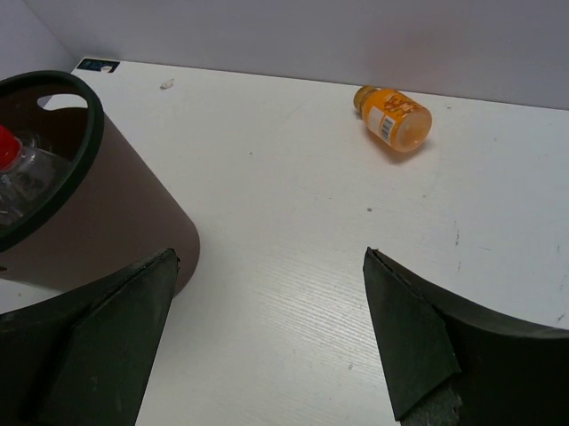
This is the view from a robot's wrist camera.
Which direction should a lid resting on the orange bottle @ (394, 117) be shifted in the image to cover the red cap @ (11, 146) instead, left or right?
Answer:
left
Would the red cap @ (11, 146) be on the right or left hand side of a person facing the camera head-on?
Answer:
right
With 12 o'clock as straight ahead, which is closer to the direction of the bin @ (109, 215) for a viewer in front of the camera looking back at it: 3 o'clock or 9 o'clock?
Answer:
3 o'clock
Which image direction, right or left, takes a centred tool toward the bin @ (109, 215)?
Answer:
left
